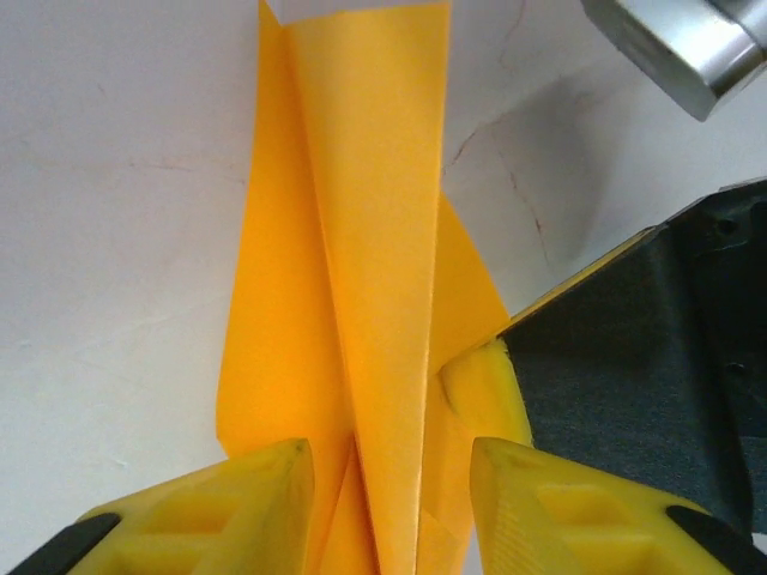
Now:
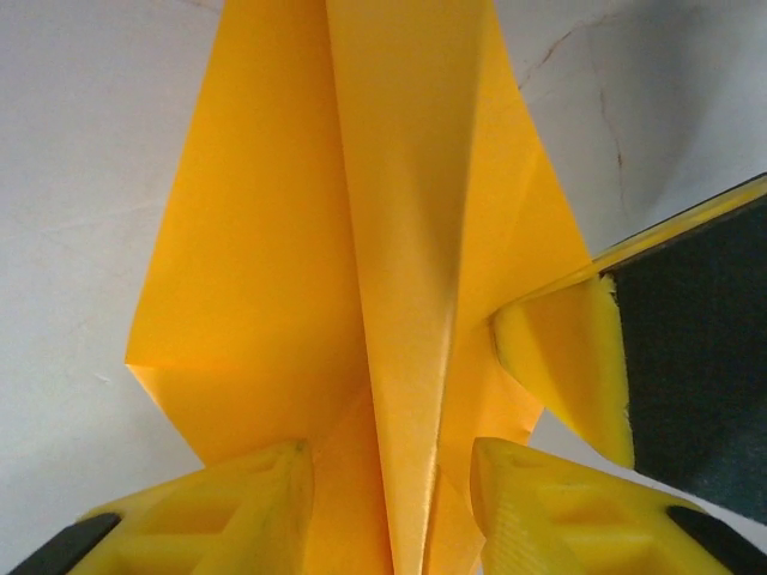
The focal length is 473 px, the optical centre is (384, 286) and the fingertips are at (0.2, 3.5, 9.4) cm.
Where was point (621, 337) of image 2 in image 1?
[517, 390]
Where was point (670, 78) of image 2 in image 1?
[571, 152]
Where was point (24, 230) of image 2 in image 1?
[55, 355]
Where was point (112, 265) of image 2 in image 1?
[122, 372]
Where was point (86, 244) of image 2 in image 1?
[102, 359]
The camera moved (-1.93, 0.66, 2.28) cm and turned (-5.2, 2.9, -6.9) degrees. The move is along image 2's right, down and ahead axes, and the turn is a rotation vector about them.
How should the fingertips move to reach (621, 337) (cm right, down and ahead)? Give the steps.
In image 1: (517, 390)
Lens distortion: small
Corrected for the turn = (517, 390) rotated by (5.2, -2.9, 6.9) degrees = (479, 358)
Disparity in x = 479 - 621 = -142 px
Pixels from centre = 479 - 384 = 95 px
Depth = (focal length * move right - pixels from centre * move ahead) / disparity = (473 * (-1.93) - 95 * 2.28) / (-142) = (-912.89 - 216.6) / (-142) = -1129.49 / (-142) = 8.0 cm
Right of the camera = (x - centre x) * depth / focal length = (621 - 384) * 8.0 / 473 = 4.0 cm
Down from the camera = (y - centre y) * depth / focal length = (337 - 286) * 8.0 / 473 = 0.9 cm
From the fingertips = (right, down, depth) - fingertips = (4.0, 0.9, 8.0) - (0.2, 3.5, 9.4) = (3.8, -2.6, -1.4) cm
Between the fingers? no
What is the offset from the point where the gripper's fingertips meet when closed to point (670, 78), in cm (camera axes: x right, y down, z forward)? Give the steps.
In image 1: (571, 152)
Lens distortion: small
Corrected for the turn = (571, 152) rotated by (5.2, -2.9, 6.9) degrees = (566, 130)
Disparity in x = 566 - 670 = -104 px
Pixels from centre = 566 - 384 = 182 px
Depth = (focal length * move right - pixels from centre * move ahead) / disparity = (473 * (-1.93) - 182 * 2.28) / (-104) = (-912.89 - 414.96) / (-104) = -1327.85 / (-104) = 12.8 cm
Right of the camera ≈ 7.9 cm
Down from the camera ≈ -5.7 cm
From the fingertips = (right, down, depth) - fingertips = (7.9, -5.7, 12.8) - (0.2, 3.5, 9.4) = (7.7, -9.2, 3.4) cm
Between the fingers? no
